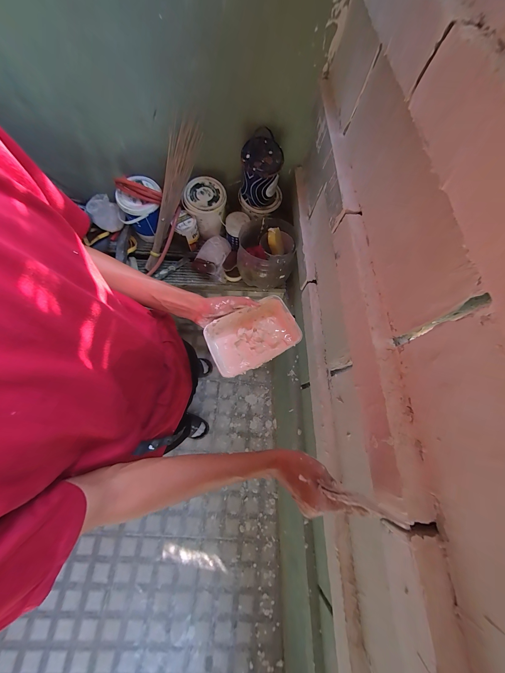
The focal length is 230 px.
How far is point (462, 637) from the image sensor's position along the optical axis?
0.958 ft

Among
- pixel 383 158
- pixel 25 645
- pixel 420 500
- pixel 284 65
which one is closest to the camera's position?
pixel 420 500

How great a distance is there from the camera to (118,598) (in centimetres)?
106.5

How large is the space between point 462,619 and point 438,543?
7.6cm

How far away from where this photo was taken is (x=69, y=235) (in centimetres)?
23.7

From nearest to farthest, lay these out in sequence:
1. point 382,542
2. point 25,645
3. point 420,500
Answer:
point 420,500 < point 382,542 < point 25,645

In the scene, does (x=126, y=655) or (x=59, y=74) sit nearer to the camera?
(x=59, y=74)

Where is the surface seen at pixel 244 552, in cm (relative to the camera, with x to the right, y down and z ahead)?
(-4.0, 107.1, 114.8)

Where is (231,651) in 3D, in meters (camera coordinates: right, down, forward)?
(-0.090, 1.380, 1.015)

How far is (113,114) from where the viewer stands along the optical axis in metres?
0.815

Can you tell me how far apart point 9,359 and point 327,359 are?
66.2 centimetres

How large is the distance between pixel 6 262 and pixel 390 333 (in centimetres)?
51.6

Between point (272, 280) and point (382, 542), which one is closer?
point (382, 542)

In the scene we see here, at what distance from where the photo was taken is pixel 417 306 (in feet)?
1.268

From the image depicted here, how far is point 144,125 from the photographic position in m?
0.820

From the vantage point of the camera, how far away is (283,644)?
1026 mm

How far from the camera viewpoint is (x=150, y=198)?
90.9cm

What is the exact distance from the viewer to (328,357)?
27.31 inches

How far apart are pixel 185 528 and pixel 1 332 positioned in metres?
1.423

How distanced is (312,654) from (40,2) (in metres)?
2.010

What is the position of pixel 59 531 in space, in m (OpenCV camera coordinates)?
(-0.197, 0.199, 0.237)

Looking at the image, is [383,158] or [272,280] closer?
[383,158]

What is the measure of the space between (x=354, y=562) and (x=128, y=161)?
1.470m
